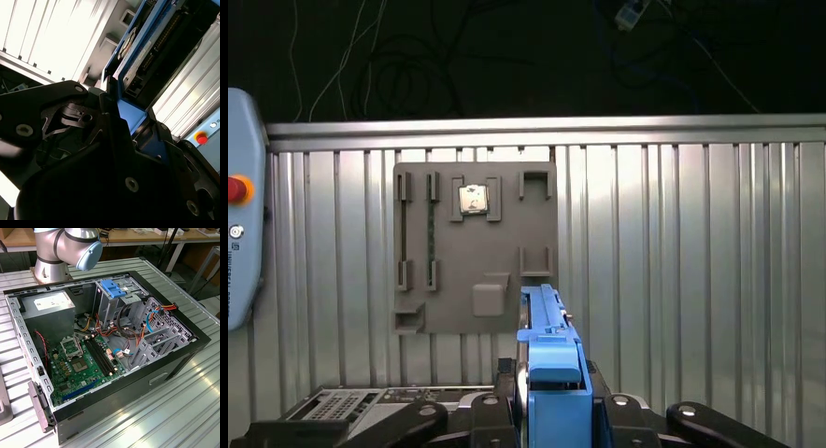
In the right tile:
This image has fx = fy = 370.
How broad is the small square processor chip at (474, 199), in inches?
About 1.4 in.

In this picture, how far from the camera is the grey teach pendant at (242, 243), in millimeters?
About 439 mm.

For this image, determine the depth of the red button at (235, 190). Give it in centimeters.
About 42.2 cm.

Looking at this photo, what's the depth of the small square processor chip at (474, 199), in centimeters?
About 45.4 cm.

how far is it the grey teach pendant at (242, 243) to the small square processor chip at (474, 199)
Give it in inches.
About 11.1 in.

